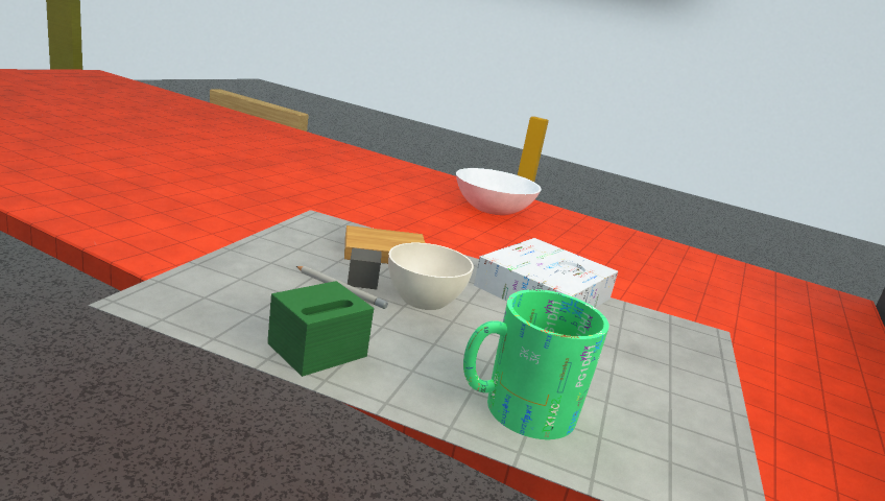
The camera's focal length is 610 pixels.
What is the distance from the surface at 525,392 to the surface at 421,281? Approx. 19.1 cm
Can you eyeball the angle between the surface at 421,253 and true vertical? Approx. 10°
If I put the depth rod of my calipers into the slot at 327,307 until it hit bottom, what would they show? Approx. 0.7 cm
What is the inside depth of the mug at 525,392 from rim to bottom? Approx. 8.6 cm
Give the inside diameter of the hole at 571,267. Approx. 3.4 cm
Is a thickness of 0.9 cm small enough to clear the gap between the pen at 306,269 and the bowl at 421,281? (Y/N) Y
